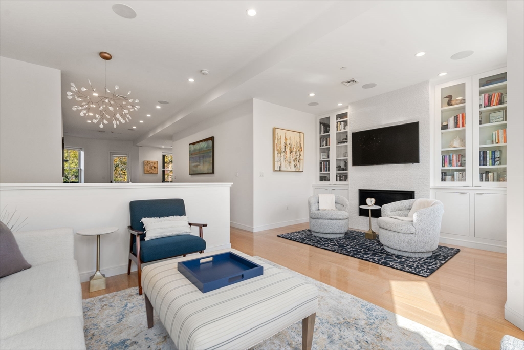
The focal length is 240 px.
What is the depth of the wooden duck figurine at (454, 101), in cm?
399.7
